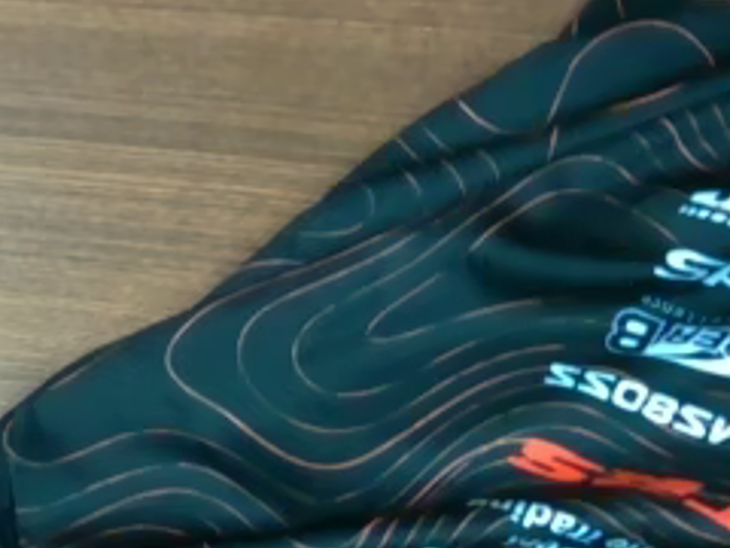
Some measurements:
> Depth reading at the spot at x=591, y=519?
334 mm
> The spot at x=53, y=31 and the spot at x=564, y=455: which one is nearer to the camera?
The spot at x=564, y=455
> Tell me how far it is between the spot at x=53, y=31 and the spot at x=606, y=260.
233 mm
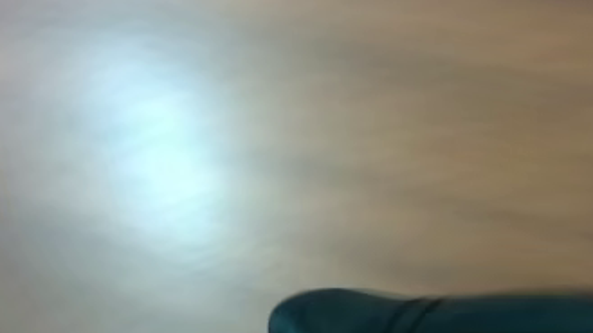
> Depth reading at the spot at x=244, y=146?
293 mm
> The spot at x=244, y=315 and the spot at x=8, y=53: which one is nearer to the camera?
The spot at x=244, y=315
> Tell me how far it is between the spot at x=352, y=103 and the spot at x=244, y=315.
113 mm
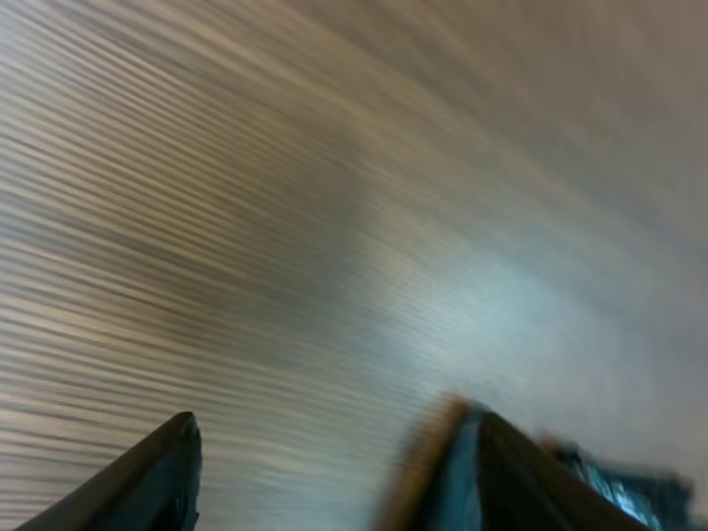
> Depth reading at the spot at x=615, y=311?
230 mm
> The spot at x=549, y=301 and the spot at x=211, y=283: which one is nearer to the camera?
The spot at x=211, y=283
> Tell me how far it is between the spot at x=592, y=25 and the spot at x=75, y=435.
217 mm
